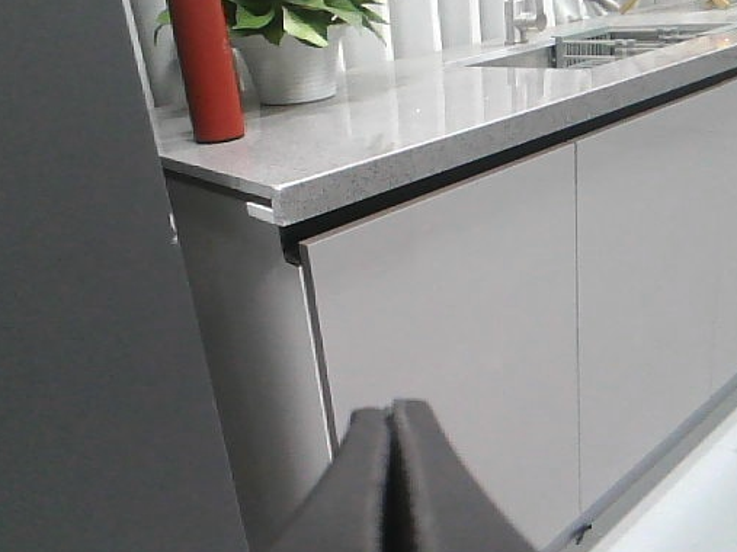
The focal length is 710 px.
> From the viewpoint of this shot, is point (390,437) under 20 centimeters away?
Yes
> If you stretched a string from the red bottle located at (202,45) straight to point (38,53), how long would it be? Round it.
46 centimeters
> What's the distance to the red bottle located at (202,45) from the camera position? Round it.
92 centimeters
> depth check: point (38,53) vs point (231,22), which is farther
Point (231,22)
